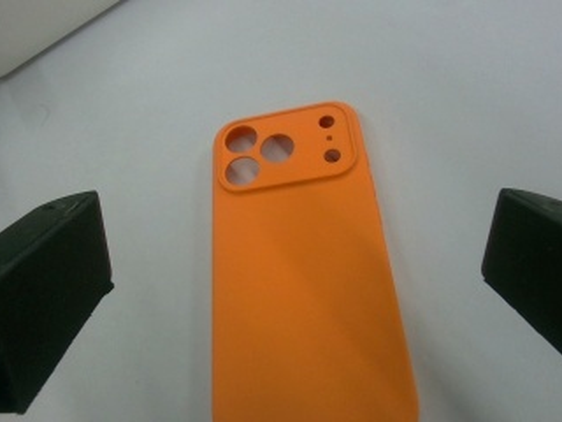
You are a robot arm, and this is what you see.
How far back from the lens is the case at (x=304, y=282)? about 15.5 centimetres
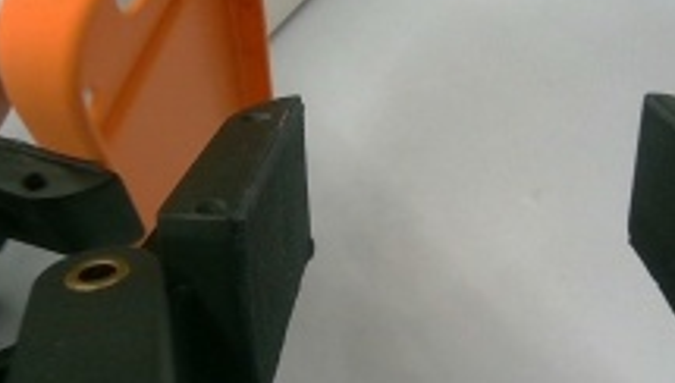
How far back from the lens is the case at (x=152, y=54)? about 14.8 centimetres
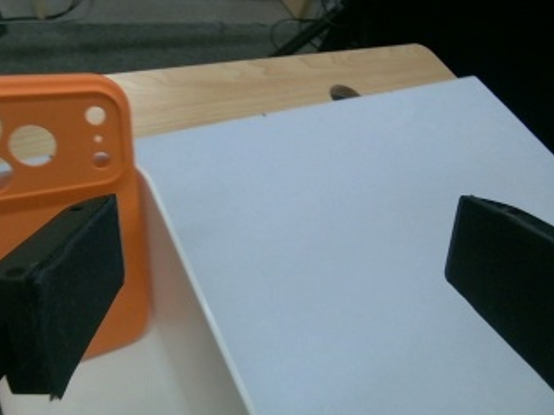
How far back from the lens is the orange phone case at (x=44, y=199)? about 15.5 centimetres
